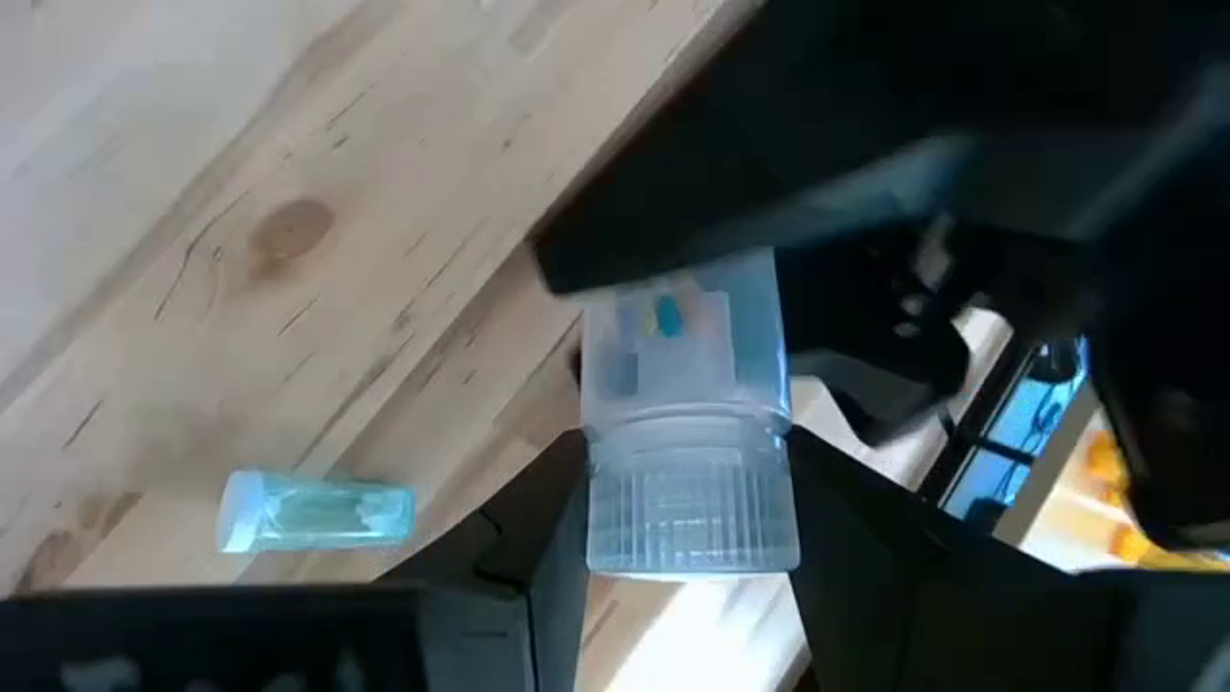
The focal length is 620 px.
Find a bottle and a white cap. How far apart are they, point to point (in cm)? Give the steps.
Bottle: at (685, 395), depth ≈ 9.1 cm
White cap: at (241, 510), depth ≈ 20.1 cm
Gap across the image ≈ 14.2 cm
Depth gap = 20.1 − 9.1 = 11.0 cm
Total distance = √(gap across the image² + depth gap²) = √(14.2² + 11.0²) = 18.0 cm
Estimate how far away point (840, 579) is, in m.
0.07
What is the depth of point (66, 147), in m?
0.17
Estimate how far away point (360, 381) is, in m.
0.23
